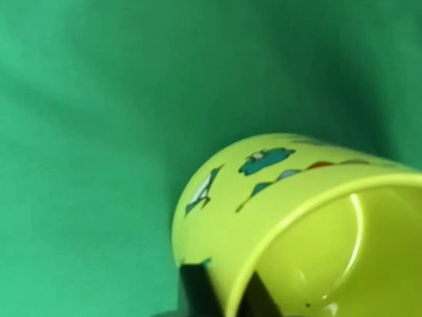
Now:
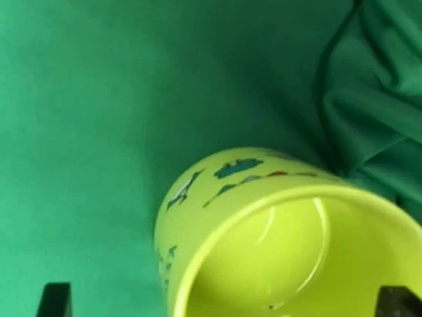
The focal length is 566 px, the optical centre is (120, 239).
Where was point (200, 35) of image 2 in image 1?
out of view
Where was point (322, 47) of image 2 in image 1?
out of view
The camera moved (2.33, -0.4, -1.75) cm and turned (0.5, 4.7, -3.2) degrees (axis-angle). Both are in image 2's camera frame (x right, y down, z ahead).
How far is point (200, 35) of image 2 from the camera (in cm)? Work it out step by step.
In image 1: out of view, so can't triangulate
Depth ~ 24.1 cm
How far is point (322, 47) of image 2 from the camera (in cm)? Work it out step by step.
In image 1: out of view, so can't triangulate
Depth ~ 24.3 cm
